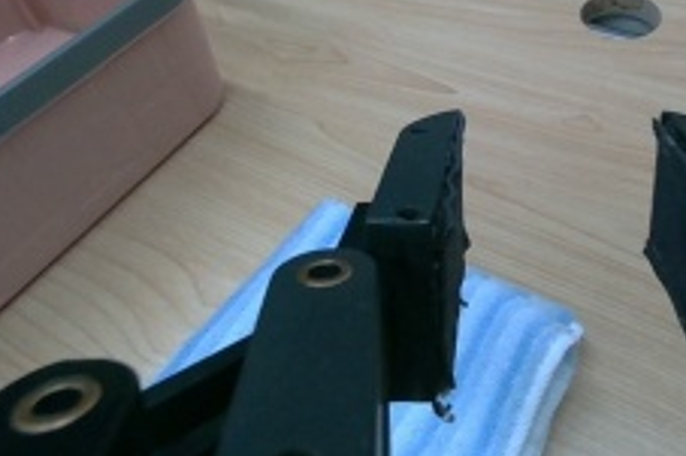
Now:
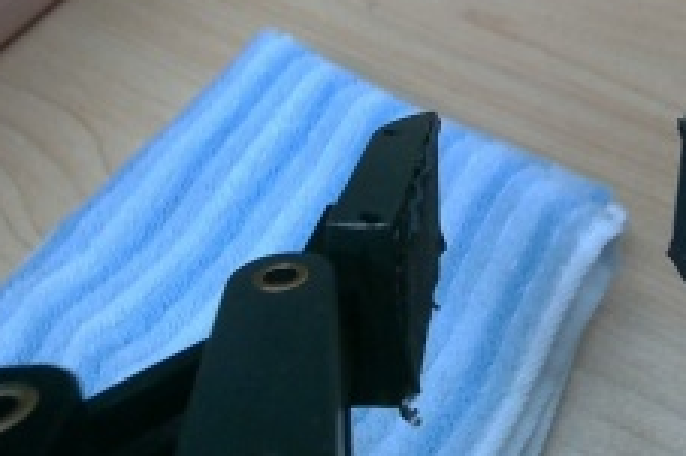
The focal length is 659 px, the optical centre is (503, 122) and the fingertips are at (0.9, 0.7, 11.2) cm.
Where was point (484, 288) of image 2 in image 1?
[487, 382]
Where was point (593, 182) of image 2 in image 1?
[560, 306]
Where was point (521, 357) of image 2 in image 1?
[512, 428]
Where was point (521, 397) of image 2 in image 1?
out of view
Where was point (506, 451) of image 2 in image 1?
out of view
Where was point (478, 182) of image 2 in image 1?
[481, 308]
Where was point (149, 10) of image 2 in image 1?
[225, 175]
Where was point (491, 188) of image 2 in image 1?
[490, 313]
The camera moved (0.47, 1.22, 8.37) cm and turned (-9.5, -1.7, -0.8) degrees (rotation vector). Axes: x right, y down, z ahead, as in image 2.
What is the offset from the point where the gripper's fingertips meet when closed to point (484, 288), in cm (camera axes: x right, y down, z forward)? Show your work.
Same point in image 1: (487, 382)
Lens distortion: small
Corrected for the turn = (487, 382) rotated by (9.5, 1.7, 0.8) degrees = (504, 262)
Disparity in y = 262 − 288 = -26 px
Pixels from centre = 262 − 122 = 140 px
Depth = (focal length × move down − pixels from centre × move ahead) / disparity = (659 × 1.22 − 140 × 8.37) / (-26) = (803.98 − 1171.8) / (-26) = -367.82 / (-26) = 14.1 cm
Right of the camera = (x − centre x) × depth / focal length = (484 − 503) × 14.1 / 659 = -0.4 cm
Down from the camera = (y − centre y) × depth / focal length = (288 − 122) × 14.1 / 659 = 3.6 cm
Offset = (right, down, depth) − fingertips = (-0.4, 3.6, 14.1) − (0.9, 0.7, 11.2) = (-1.3, 2.9, 2.9) cm
Between the fingers? no
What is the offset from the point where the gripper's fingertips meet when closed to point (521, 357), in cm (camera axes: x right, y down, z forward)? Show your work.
Same point in image 1: (512, 428)
Lens distortion: small
Corrected for the turn = (512, 428) rotated by (9.5, 1.7, 0.8) degrees = (527, 304)
Disparity in y = 304 − 357 = -53 px
Pixels from centre = 304 − 122 = 182 px
Depth = (focal length × move down − pixels from centre × move ahead) / disparity = (659 × 1.22 − 182 × 8.37) / (-53) = (803.98 − 1523.34) / (-53) = -719.36 / (-53) = 13.6 cm
Right of the camera = (x − centre x) × depth / focal length = (521 − 503) × 13.6 / 659 = 0.4 cm
Down from the camera = (y − centre y) × depth / focal length = (357 − 122) × 13.6 / 659 = 4.8 cm
Offset = (right, down, depth) − fingertips = (0.4, 4.8, 13.6) − (0.9, 0.7, 11.2) = (-0.5, 4.1, 2.4) cm
Between the fingers? no
